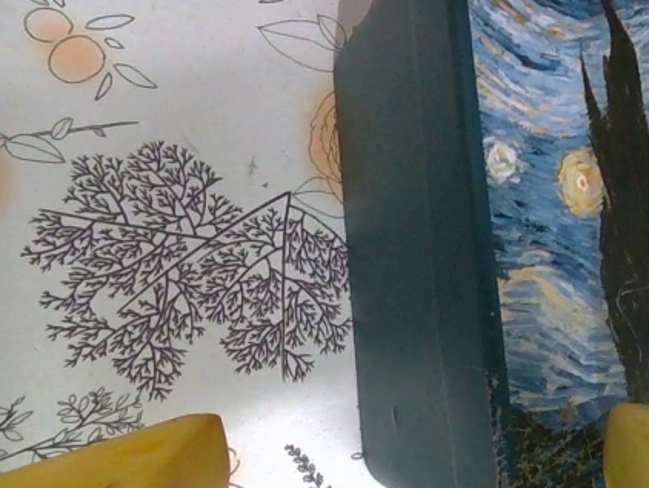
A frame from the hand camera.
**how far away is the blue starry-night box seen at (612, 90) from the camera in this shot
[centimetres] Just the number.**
11

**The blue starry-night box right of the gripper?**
Yes

